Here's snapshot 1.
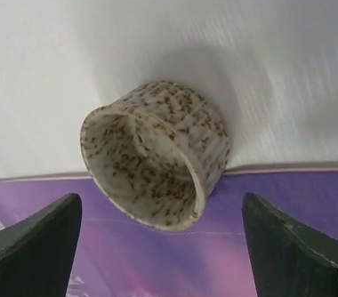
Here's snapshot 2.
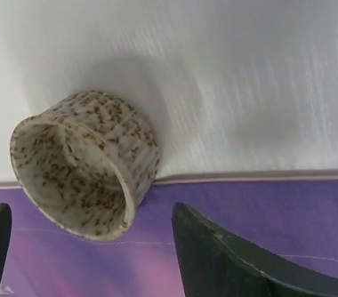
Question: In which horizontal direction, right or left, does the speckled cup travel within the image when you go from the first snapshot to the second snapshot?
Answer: left

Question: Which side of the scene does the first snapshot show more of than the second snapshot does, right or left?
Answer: left

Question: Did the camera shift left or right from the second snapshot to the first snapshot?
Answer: left

